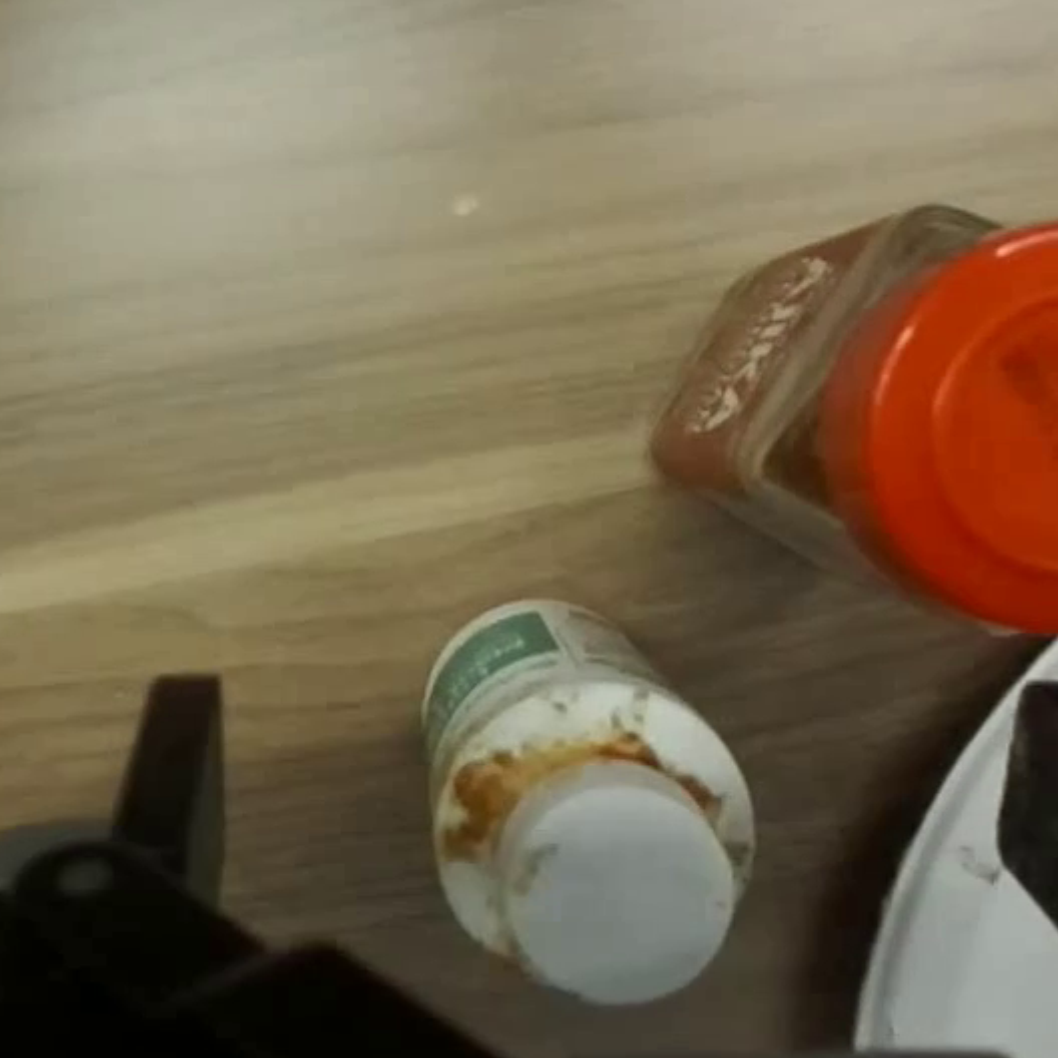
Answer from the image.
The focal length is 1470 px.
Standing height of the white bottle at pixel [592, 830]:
10 cm
